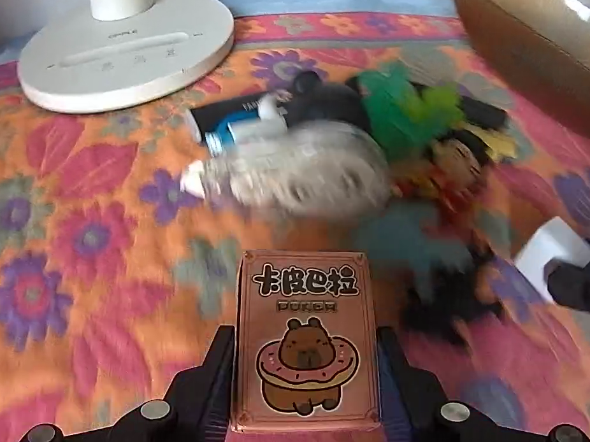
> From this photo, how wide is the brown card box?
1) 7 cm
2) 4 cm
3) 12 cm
2
